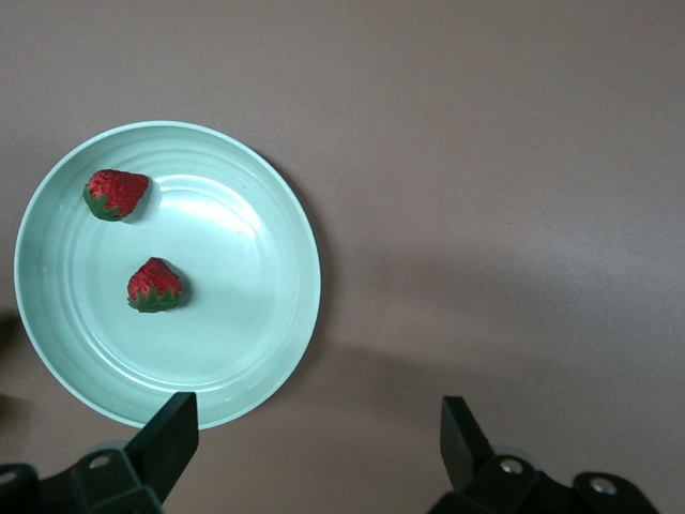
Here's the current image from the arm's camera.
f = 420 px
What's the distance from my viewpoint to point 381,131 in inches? 11
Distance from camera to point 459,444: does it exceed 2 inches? Yes.
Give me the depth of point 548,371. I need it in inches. 11
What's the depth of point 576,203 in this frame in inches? 11
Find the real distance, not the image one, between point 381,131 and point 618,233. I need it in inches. 7
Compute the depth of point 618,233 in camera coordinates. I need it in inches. 11
